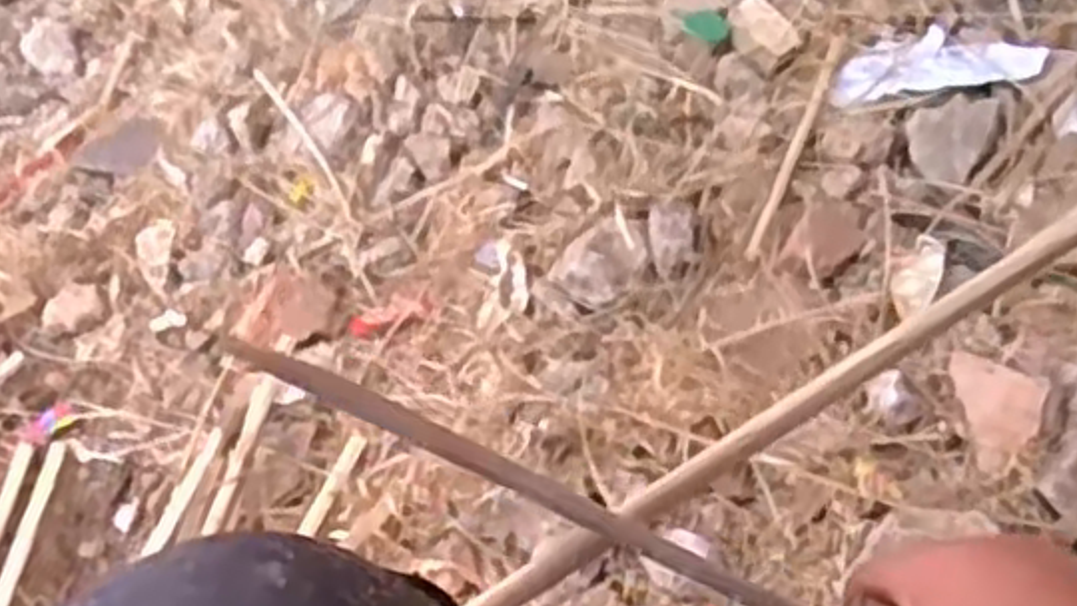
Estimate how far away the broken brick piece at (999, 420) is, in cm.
86.8
